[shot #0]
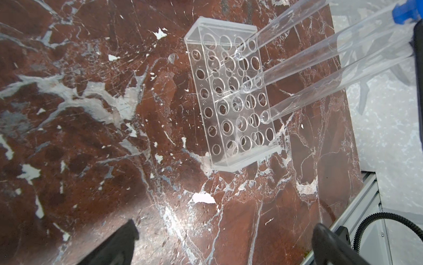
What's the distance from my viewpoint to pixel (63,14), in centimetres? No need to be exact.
14 centimeters
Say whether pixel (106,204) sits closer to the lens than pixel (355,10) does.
yep
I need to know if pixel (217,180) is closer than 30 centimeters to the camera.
yep
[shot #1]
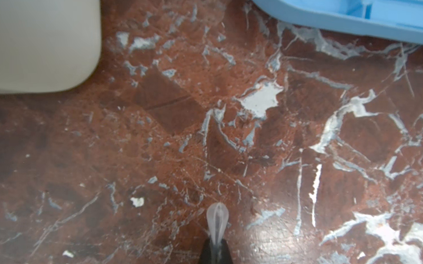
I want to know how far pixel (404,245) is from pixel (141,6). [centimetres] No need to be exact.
18 centimeters
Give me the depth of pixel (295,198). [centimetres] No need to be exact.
10 centimeters
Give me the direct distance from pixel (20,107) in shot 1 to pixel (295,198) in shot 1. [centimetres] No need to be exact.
14 centimeters
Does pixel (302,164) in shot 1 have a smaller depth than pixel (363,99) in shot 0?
yep
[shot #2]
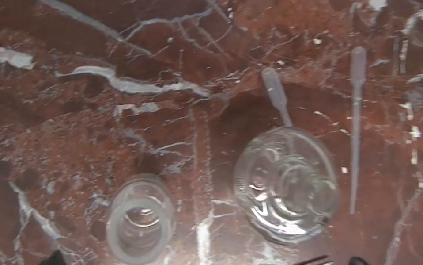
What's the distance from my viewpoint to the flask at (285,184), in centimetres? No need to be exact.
20 centimeters
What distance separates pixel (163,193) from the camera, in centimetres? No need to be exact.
25 centimeters
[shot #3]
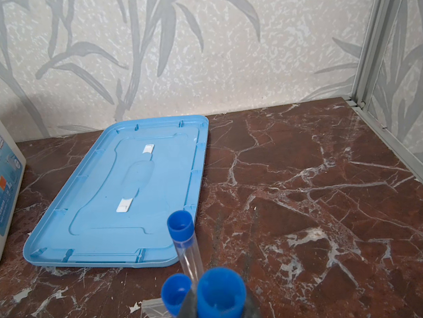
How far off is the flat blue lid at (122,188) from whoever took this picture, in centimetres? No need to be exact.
41 centimeters
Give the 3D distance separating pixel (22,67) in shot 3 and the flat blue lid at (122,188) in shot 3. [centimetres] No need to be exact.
39 centimeters
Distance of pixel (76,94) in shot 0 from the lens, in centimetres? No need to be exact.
14 centimeters
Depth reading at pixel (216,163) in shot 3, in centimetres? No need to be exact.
43 centimeters
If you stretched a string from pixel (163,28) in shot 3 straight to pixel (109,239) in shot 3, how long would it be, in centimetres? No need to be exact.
40 centimeters
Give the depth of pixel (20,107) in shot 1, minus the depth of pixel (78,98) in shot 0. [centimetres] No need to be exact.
-5 centimeters
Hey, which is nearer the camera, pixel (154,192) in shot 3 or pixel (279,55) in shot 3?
pixel (154,192) in shot 3
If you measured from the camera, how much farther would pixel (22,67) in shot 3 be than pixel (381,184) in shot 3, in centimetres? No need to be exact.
20 centimeters
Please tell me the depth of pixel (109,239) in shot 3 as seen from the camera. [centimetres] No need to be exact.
33 centimeters
